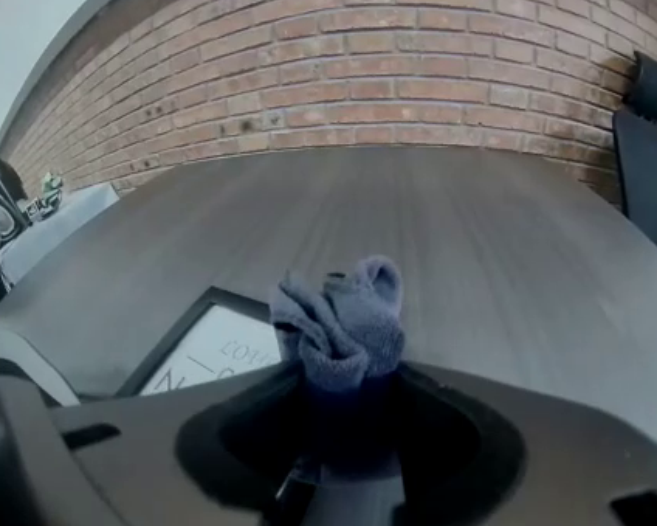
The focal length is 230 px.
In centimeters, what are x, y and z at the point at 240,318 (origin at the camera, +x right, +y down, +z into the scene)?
(-7.2, 4.6, 18.7)

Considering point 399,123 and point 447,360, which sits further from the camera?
point 399,123

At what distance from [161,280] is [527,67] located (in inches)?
33.56

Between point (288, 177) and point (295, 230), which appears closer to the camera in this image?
point (295, 230)

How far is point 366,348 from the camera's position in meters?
0.089

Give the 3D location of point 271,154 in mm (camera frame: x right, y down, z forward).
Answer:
(-168, -312, 634)

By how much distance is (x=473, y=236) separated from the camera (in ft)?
0.793

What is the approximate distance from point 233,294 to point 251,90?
2.054 feet

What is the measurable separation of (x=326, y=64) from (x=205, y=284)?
1.915 ft

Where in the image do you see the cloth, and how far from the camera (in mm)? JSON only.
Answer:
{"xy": [343, 318], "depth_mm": 96}

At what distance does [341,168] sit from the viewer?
18.26 inches

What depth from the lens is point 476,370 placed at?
0.438ft

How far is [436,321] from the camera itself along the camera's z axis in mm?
168

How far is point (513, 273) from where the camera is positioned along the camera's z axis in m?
0.189

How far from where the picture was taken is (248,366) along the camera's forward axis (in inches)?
6.09

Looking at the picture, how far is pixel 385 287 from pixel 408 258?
13.5 cm

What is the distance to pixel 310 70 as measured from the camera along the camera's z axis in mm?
493

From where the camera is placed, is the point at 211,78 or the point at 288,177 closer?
the point at 288,177
